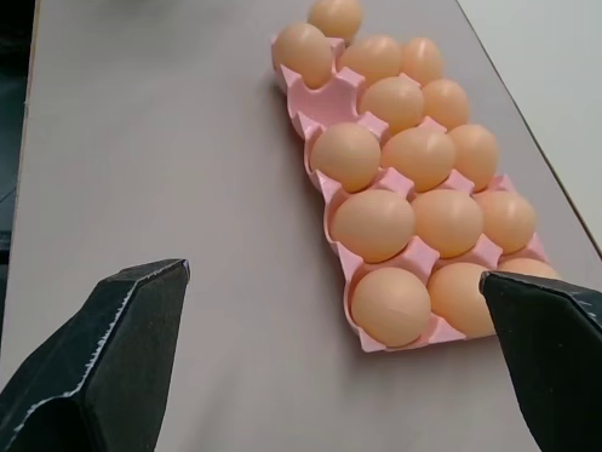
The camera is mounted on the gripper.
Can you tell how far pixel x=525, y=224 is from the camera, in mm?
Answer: Maybe 276 mm.
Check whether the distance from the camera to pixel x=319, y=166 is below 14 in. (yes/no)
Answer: yes
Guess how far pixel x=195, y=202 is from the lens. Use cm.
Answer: It's roughly 26.8 cm from the lens.
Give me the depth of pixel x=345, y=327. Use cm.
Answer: It's 25.0 cm away.
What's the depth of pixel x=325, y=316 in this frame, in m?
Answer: It's roughly 0.250 m from the lens.
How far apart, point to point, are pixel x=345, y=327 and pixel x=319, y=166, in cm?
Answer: Roughly 8.9 cm in a straight line.
